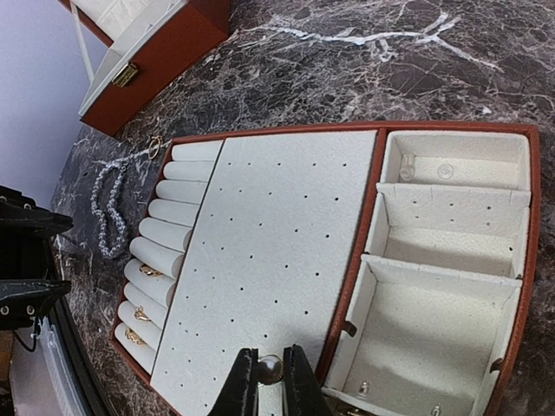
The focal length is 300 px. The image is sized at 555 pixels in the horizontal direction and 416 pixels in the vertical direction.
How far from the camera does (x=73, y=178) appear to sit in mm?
472

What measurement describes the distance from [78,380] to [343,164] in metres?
0.34

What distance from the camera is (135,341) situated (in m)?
0.16

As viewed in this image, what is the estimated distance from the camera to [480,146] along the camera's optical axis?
0.09 meters

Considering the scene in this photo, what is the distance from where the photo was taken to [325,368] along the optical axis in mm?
89

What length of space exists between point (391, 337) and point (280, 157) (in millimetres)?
91

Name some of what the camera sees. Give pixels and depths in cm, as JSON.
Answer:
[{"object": "small pearl earring", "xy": [270, 369], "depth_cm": 7.9}, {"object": "perforated board", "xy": [269, 243], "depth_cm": 12.3}]

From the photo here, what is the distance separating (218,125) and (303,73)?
75 millimetres

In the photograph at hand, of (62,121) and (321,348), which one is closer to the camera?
(321,348)

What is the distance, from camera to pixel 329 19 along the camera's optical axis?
18.4 cm

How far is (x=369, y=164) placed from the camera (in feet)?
0.35

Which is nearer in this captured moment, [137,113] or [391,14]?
[391,14]

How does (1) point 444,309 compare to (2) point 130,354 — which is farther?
(2) point 130,354

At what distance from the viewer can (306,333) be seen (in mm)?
99

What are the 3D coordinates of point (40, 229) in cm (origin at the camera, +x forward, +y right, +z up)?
(15.8, -15.4, -1.4)

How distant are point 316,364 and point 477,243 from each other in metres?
0.07

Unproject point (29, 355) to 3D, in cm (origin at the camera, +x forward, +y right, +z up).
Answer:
(40.3, -47.5, -29.1)

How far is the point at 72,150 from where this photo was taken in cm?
57.8
